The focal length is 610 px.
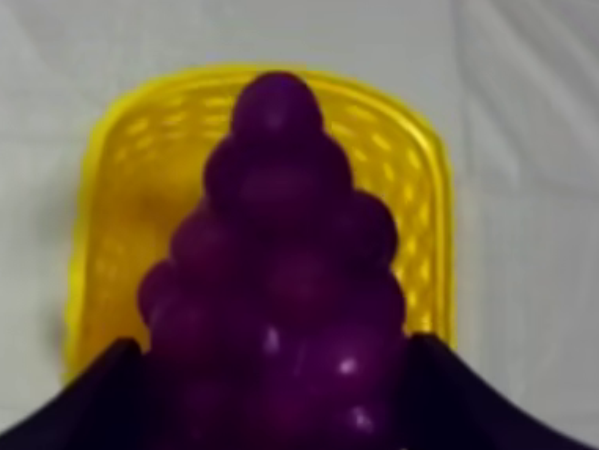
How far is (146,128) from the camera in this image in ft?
0.856

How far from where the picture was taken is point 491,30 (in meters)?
0.416

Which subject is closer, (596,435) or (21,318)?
(21,318)

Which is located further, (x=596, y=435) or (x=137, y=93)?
(x=596, y=435)

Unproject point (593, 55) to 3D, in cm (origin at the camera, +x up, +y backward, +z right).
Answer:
(13.3, -42.9, 23.2)

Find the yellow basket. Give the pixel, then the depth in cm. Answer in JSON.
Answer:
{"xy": [107, 188], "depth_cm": 24.8}

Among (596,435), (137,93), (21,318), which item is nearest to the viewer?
(137,93)

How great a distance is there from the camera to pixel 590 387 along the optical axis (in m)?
0.384

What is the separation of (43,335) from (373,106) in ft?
0.729

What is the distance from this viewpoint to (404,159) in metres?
0.298

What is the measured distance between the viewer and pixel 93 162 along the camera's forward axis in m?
0.240

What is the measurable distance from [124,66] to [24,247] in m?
0.126

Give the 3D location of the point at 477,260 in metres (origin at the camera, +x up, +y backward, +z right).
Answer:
(-0.023, -0.384, 0.115)

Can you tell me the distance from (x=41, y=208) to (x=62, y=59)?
0.312 ft

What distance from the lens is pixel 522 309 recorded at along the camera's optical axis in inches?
15.10

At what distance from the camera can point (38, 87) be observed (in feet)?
1.135

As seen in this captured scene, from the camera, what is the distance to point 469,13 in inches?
16.34

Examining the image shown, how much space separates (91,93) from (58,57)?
0.034 metres
